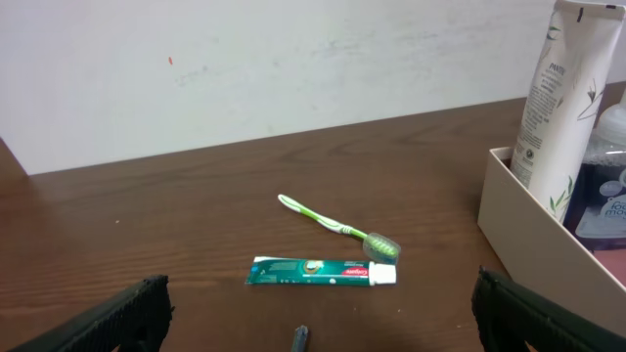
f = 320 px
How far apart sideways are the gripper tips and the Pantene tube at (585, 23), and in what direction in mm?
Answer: From here, 171 mm to the right.
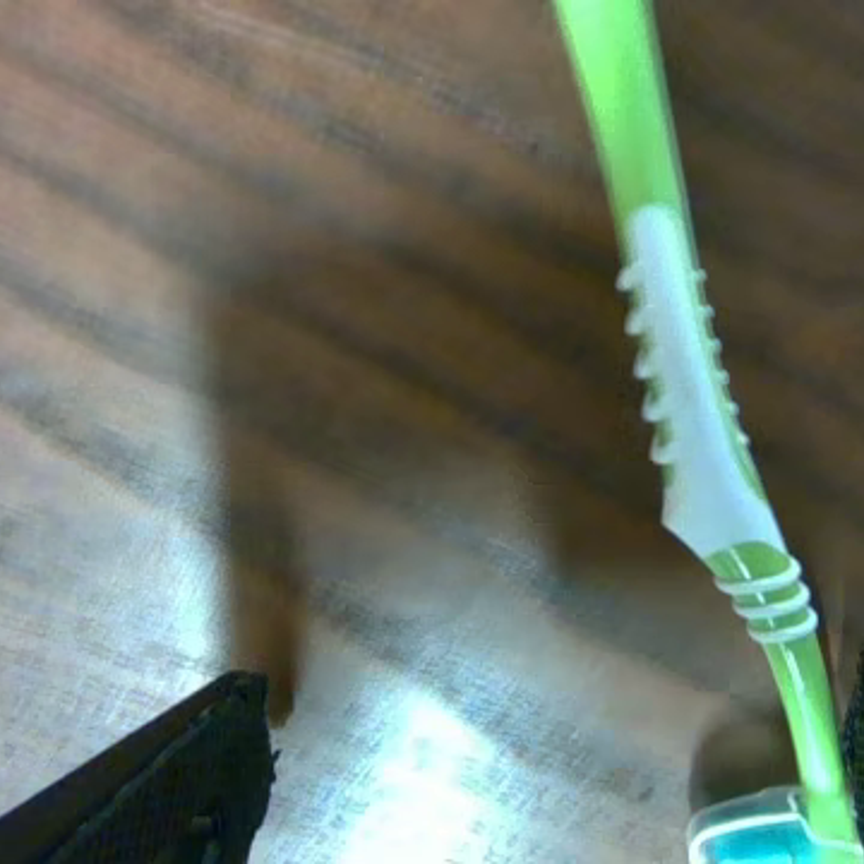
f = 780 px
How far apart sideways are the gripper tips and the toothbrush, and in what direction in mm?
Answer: From here, 20 mm to the right.
